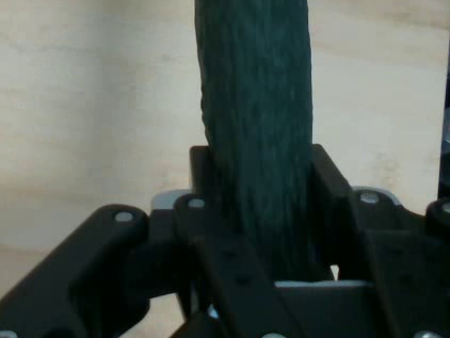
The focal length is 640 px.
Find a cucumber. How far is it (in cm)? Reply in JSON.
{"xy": [256, 89], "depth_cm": 16.6}
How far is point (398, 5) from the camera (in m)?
0.324
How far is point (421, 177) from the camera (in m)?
0.310
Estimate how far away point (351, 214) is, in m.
0.142
